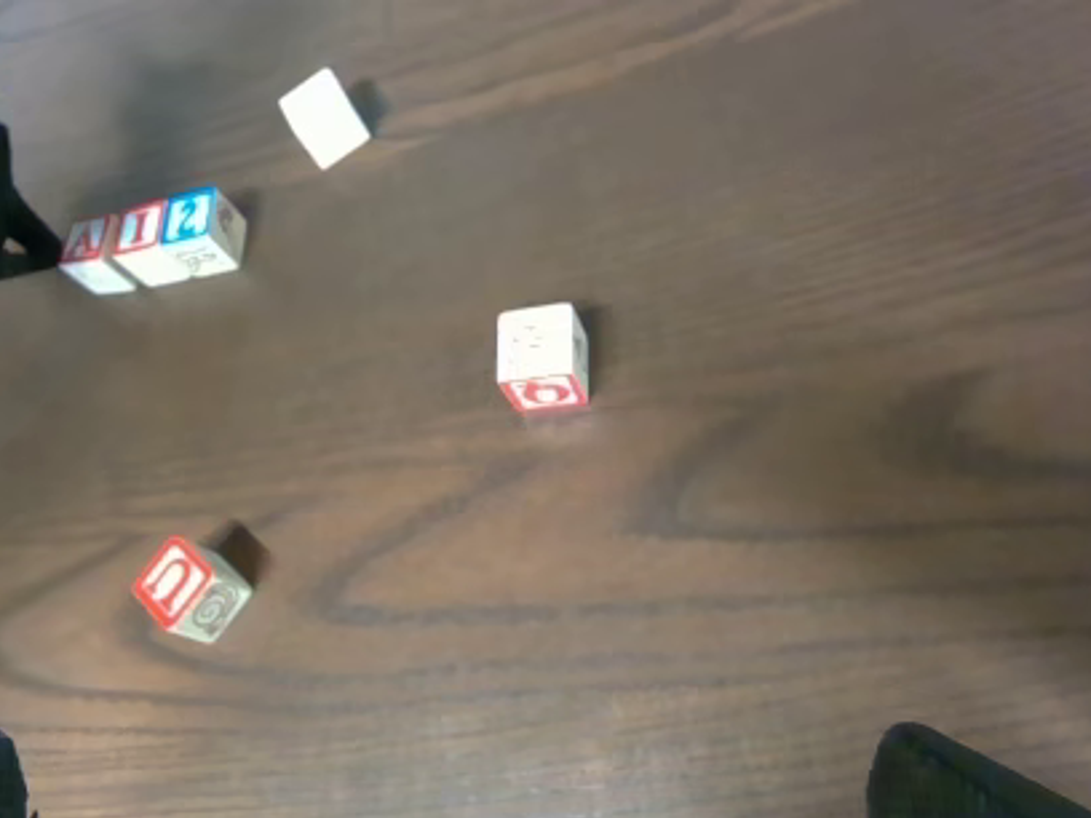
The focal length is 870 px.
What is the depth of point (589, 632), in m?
0.32
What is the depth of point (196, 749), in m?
0.36
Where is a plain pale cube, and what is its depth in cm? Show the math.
Position in the image: (324, 121)
Edges: (303, 86), (347, 153)
Size in pixels = √((347 - 303)² + (153 - 86)²) = 80 px
Actual size ≈ 3.8 cm
Depth = focal length · actual size / size in pixels = 870 · 3.8 / 80 = 41.3 cm
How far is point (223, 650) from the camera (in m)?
0.37
